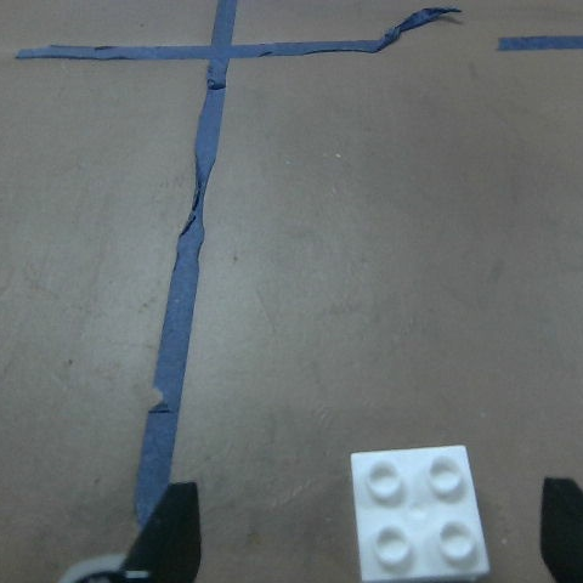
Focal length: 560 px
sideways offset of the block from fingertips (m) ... 0.01 right
